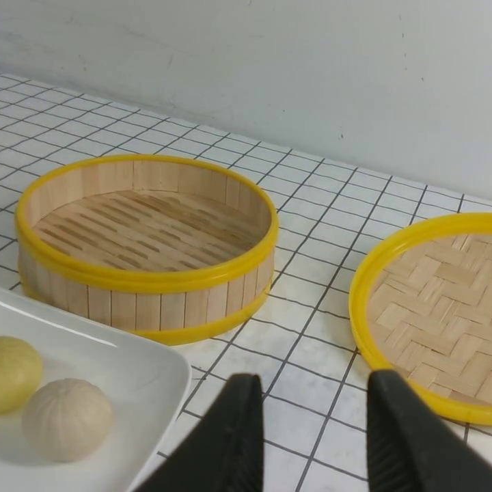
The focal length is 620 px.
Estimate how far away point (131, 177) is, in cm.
64.1
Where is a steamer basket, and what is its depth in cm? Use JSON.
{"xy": [147, 229], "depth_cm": 59.1}
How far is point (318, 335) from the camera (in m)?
0.53
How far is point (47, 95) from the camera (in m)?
0.95
